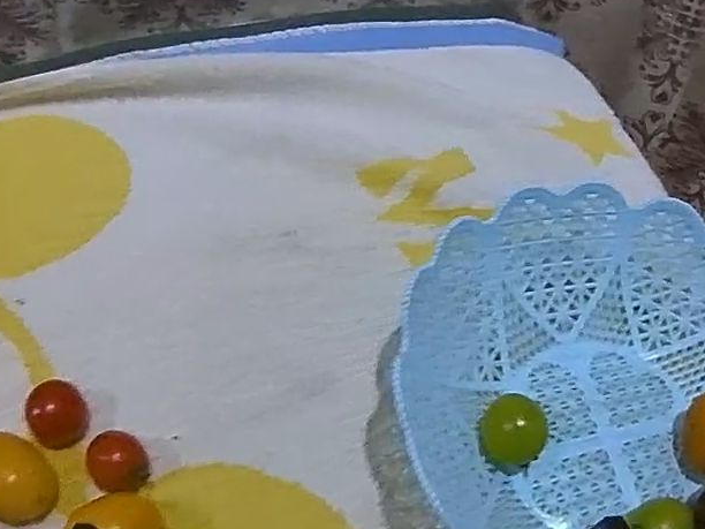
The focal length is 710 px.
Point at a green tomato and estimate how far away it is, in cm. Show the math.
Location: (512, 430)
Endpoints: (513, 394), (513, 468)
Apparent span = 468 - 394 = 74 px
Actual span ≈ 3.0 cm
Distance = focal length · actual span / apparent span = 710 · 3.0 / 74 = 28.8 cm
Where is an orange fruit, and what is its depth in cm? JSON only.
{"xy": [6, 471], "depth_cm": 26.3}
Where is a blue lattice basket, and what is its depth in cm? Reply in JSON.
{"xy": [588, 304], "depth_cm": 33.4}
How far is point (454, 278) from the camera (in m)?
0.30
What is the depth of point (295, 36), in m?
0.47
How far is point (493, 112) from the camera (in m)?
0.41
